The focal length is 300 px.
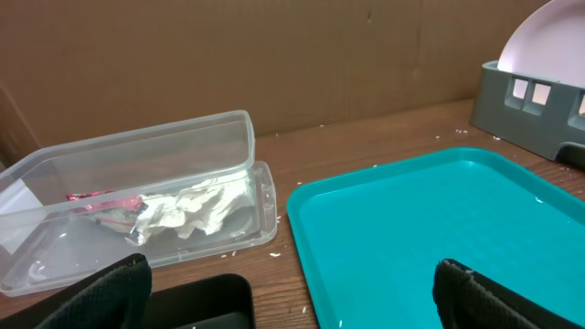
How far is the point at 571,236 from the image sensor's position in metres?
0.291

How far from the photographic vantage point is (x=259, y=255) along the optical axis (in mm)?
329

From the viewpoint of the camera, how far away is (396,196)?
38.3cm

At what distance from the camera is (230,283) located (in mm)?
255

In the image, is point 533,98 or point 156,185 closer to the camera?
point 156,185

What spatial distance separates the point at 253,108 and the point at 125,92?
238 millimetres

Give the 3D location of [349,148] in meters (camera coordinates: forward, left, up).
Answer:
(0.521, -0.097, 0.030)

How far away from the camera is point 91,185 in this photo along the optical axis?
1.490 ft

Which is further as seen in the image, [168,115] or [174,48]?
[168,115]

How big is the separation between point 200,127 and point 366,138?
0.290 meters

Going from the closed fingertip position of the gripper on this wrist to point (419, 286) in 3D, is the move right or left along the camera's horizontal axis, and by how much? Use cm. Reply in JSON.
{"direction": "right", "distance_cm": 11.4}

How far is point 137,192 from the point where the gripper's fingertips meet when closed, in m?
0.244

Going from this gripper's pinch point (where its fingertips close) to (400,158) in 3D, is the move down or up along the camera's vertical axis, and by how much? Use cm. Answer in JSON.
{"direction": "up", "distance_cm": 4.5}

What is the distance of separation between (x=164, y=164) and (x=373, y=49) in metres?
0.427

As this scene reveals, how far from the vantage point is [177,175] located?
473 mm

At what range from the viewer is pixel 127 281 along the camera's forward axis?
83 millimetres

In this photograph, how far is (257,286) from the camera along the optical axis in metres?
0.293

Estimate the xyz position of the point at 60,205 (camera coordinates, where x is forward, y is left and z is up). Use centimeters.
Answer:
(28.1, 22.3, -3.8)

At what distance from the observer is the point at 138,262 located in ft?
0.290

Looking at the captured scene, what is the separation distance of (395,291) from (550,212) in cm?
20.7

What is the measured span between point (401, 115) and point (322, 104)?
16.6 cm

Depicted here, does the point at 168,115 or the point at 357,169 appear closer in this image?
the point at 357,169

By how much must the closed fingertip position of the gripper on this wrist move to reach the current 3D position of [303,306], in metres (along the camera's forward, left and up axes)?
(0.172, -0.009, -0.094)

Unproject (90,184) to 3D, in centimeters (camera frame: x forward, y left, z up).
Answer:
(45.3, 31.5, -2.8)

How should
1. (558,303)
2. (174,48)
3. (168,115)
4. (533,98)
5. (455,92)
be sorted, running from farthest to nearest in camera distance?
(455,92) > (168,115) > (174,48) > (533,98) > (558,303)

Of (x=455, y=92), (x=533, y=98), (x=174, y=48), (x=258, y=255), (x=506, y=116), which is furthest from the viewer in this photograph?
(x=455, y=92)

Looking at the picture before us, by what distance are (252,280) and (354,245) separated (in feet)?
0.369
